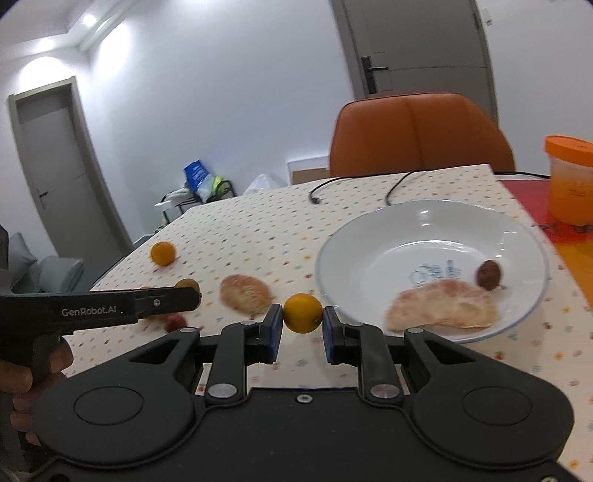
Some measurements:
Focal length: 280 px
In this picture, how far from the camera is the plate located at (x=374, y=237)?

29 cm

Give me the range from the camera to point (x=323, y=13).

122 cm

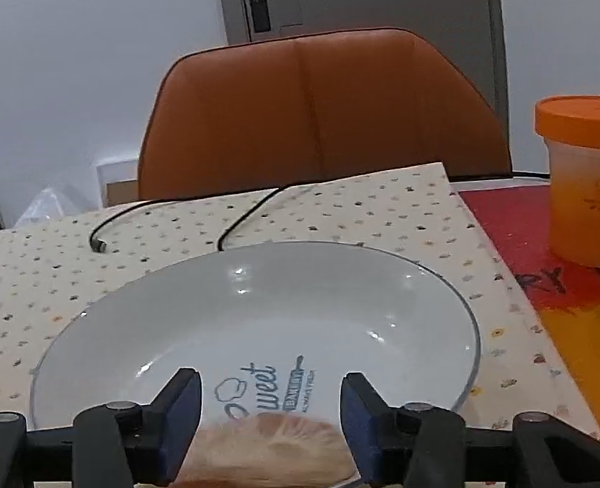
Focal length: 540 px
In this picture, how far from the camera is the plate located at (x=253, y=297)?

32 cm

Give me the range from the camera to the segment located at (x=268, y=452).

19 cm

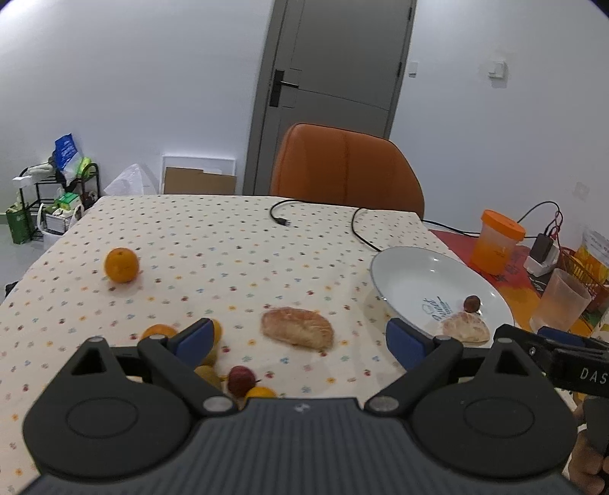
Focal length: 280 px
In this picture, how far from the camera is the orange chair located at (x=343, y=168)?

73 cm

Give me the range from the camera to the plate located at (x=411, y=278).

38 cm

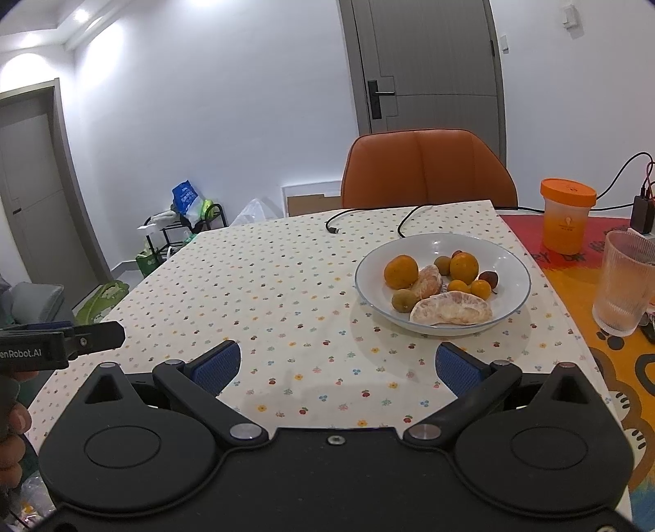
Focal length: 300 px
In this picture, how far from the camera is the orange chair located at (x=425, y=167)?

76 cm

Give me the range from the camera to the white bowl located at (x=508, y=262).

34 cm

